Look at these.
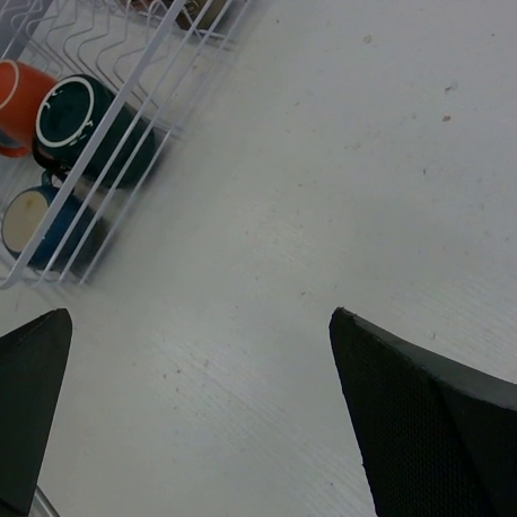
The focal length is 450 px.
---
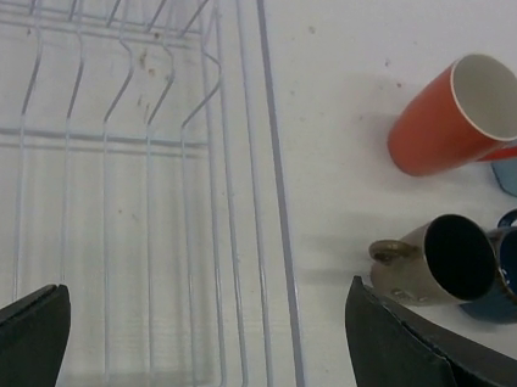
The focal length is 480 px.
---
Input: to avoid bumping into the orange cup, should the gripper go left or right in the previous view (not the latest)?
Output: Right.
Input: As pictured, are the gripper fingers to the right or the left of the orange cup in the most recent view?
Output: Left.
